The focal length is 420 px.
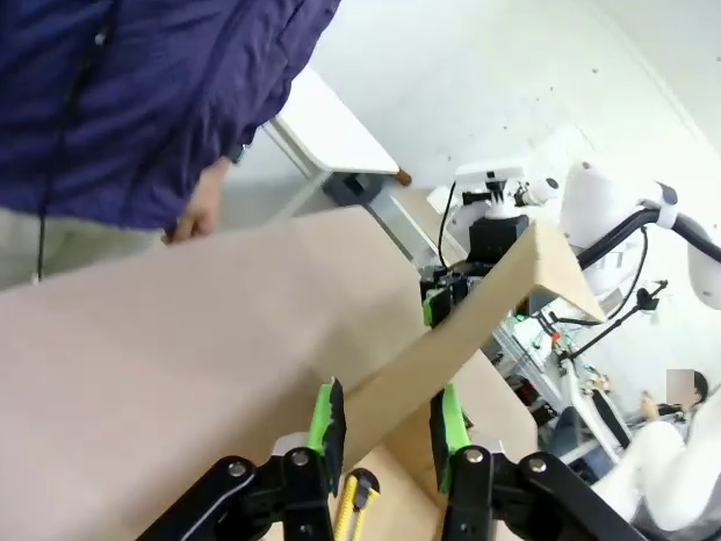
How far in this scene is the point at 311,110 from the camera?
1.054 m

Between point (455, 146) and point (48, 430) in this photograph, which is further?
point (455, 146)

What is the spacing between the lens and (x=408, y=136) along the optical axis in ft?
9.993

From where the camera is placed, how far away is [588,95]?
257.9 centimetres

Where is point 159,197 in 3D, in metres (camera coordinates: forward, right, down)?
(0.383, -0.200, -0.073)

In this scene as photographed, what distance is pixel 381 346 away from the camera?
563 millimetres

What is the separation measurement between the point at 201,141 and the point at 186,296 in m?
0.145

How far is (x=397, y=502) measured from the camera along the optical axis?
1.263 ft

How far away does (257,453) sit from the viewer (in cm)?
31.5

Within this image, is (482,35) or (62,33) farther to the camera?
(482,35)

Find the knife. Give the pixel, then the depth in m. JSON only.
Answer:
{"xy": [352, 505], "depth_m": 0.339}

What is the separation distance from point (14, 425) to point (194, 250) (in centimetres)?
26.2

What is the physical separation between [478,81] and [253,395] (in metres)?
3.007

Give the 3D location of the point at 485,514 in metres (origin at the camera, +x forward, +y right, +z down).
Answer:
(0.079, 0.028, 0.054)

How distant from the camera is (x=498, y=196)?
424 mm

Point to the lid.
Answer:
(478, 308)

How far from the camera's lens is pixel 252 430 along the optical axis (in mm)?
327

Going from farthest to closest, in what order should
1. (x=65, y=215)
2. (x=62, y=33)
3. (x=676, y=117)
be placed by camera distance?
(x=676, y=117) > (x=65, y=215) > (x=62, y=33)

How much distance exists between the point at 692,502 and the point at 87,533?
762 mm
